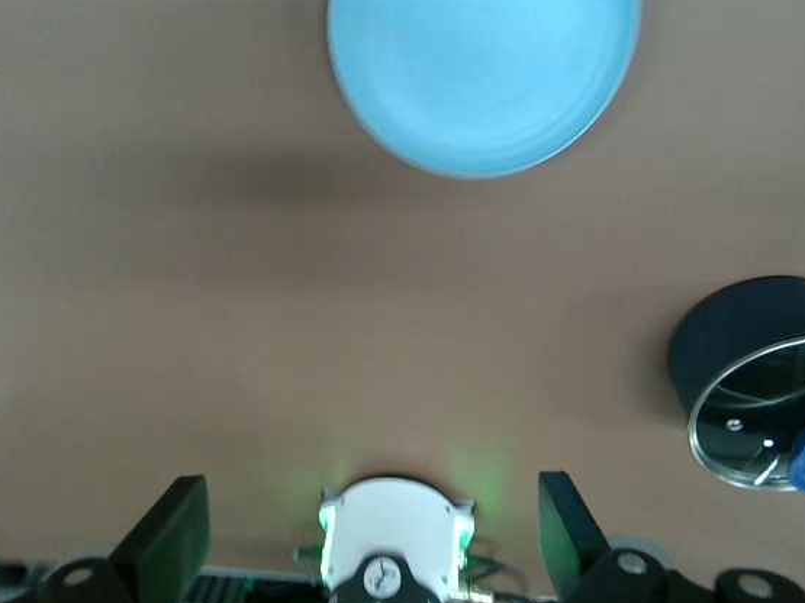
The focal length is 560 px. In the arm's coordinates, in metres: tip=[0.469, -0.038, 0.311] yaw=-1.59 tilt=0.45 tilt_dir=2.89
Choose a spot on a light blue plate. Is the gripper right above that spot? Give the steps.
Light blue plate: pixel (482, 41)
Where the gripper would land: (438, 141)
Offset right in the image ≈ 0.030 m
Offset up in the image ≈ 0.071 m
Image right, in the arm's axes = (cos(yaw), sin(yaw)) = (cos(-1.59), sin(-1.59)) = (-0.019, -1.000)
Image up, in the arm's axes = (-sin(yaw), cos(yaw)) = (1.000, -0.019)
Move = offset right * image right + offset up * image up = 0.030 * (-0.019, -1.000) + 0.071 * (1.000, -0.019) = (0.070, -0.031) m
Goal = tip + move = (0.469, -0.038) + (0.070, -0.031) = (0.539, -0.069) m
Length of the move = sqrt(0.070^2 + (-0.031)^2) = 0.077 m
Lined up (within 0.02 m)? 0.077 >= 0.02, so no
